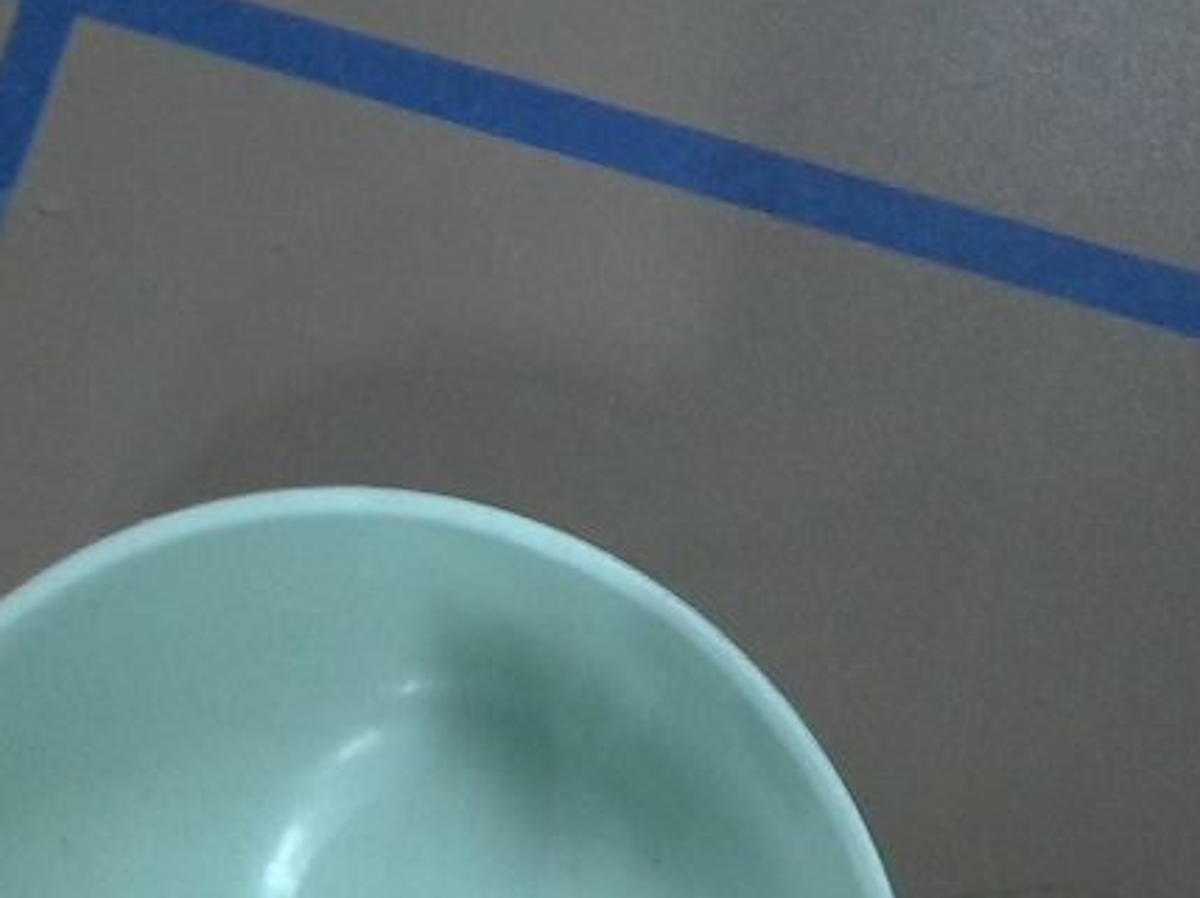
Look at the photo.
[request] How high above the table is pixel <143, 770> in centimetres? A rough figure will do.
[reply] Around 3 centimeters.
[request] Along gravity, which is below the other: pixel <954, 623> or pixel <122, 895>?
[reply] Pixel <954, 623>.
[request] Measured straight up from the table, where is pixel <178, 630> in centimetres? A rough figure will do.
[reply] Around 4 centimeters.
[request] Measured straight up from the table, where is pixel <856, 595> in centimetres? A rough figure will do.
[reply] Around 0 centimeters.
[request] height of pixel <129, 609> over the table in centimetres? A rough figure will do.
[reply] Around 5 centimeters.
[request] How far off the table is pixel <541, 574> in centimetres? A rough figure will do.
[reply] Around 5 centimeters.
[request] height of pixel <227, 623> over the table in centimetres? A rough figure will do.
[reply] Around 4 centimeters.
